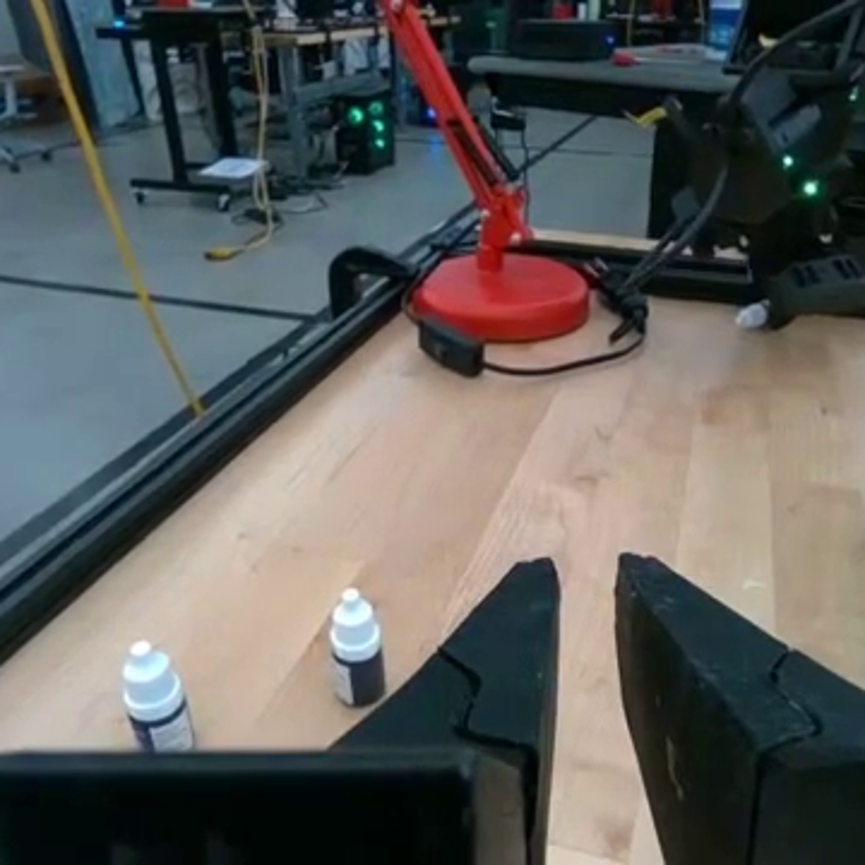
**To get my fingers lined up with the small bottle near (352, 625), which way and how far do I move sideways? [cm]**
Looks like 6.7 centimeters to the left.

**How much does the wrist need to advance for the fingertips to be even with the small bottle near (352, 625)? [cm]**
Roughly 14.6 centimeters ahead of the tips.

**My hand camera: how far up or down to the small bottle near (352, 625) from my aim? [cm]**
That's 10.5 centimeters down, gripper frame.

